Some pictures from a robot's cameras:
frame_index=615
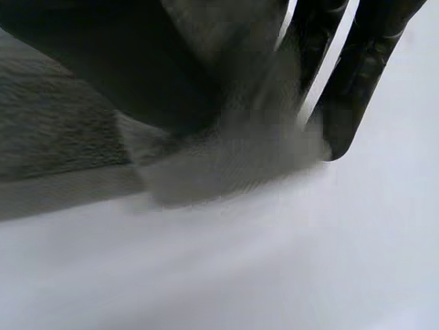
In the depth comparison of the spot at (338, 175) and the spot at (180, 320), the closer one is the spot at (180, 320).
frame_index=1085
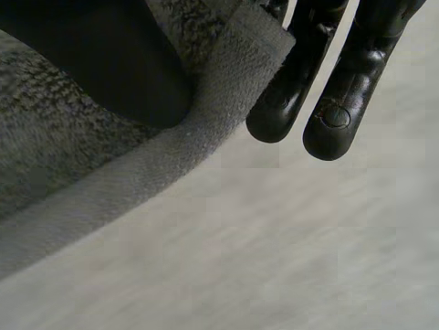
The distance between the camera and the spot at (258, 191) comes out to twenty-four inches.
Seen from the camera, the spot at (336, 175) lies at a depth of twenty-five inches.
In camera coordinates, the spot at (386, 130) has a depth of twenty-six inches.
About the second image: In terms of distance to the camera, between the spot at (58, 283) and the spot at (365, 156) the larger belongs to the spot at (365, 156).
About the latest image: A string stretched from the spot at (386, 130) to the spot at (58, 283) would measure twenty-four inches.
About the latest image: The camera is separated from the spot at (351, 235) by twenty-six inches.
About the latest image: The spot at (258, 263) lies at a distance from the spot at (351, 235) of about seven inches.
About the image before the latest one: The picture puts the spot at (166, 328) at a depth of eight inches.
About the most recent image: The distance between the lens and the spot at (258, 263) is twenty-four inches.
